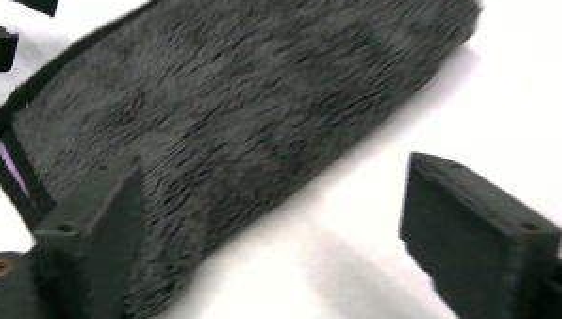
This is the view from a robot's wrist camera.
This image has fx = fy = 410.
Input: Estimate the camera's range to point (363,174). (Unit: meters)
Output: 0.165 meters
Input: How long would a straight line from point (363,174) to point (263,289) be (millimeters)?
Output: 59 millimeters
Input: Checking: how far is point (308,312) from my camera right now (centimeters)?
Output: 13.8 centimeters
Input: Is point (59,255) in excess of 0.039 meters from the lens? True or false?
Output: True
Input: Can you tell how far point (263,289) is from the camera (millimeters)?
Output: 144 millimeters
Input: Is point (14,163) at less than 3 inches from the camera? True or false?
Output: False
